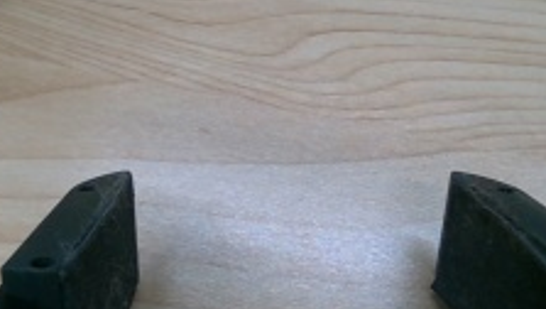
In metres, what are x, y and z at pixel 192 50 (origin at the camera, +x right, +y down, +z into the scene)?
(-0.022, -0.028, 0.143)

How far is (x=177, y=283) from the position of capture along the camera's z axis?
0.376 ft

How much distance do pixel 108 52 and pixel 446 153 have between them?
0.297ft

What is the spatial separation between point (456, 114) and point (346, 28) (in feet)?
0.12

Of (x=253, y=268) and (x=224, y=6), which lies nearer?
(x=253, y=268)

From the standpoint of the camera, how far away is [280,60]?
0.468 ft

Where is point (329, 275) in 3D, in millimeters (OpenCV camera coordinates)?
(12, 27, 116)

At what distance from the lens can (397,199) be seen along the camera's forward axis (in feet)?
0.41

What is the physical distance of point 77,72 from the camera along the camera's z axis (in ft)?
0.46

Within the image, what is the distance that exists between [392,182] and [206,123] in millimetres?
47

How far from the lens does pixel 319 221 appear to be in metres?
0.12

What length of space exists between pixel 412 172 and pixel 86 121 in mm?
81

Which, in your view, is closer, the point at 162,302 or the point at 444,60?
the point at 162,302

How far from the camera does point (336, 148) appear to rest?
5.16 inches

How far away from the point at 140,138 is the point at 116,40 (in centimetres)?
3.2

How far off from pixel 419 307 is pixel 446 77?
6.0cm

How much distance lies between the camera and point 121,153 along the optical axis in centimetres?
12.8

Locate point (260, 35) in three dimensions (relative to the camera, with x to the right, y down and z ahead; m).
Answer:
(-0.003, -0.032, 0.146)

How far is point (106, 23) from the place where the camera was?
14.7cm

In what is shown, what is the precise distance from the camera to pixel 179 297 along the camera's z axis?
11.3cm
